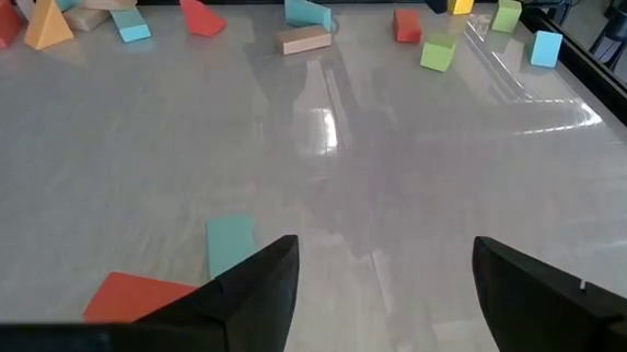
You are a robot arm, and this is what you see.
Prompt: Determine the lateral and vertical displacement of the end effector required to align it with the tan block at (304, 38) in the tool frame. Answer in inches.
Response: left by 2.5 in, then up by 3.2 in

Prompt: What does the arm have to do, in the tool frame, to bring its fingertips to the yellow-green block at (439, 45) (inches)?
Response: right by 3.5 in, then up by 2.9 in, then forward by 13.2 in

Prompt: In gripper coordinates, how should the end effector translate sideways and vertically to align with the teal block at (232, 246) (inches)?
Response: left by 3.5 in, then down by 2.3 in

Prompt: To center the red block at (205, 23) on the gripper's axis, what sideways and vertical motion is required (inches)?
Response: left by 7.3 in, then up by 3.9 in

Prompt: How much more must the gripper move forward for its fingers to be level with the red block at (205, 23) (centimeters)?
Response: 37.6 cm

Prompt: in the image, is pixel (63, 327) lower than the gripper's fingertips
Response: yes

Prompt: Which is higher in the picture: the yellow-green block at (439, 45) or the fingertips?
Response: the yellow-green block at (439, 45)

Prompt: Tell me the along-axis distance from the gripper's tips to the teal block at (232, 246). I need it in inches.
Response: 4.4 in

